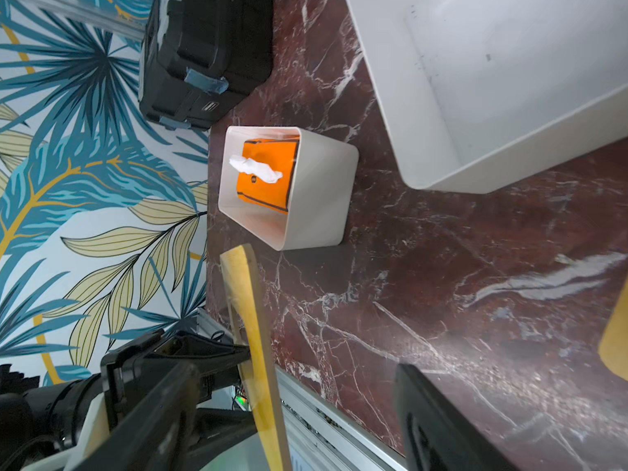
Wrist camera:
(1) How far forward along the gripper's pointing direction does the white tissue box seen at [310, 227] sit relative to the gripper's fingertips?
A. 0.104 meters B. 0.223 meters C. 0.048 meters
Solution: B
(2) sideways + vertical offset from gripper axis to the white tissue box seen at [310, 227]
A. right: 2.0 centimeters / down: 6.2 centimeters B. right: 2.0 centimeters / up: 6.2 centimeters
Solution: A
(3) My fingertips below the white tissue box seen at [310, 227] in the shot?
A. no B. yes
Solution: B
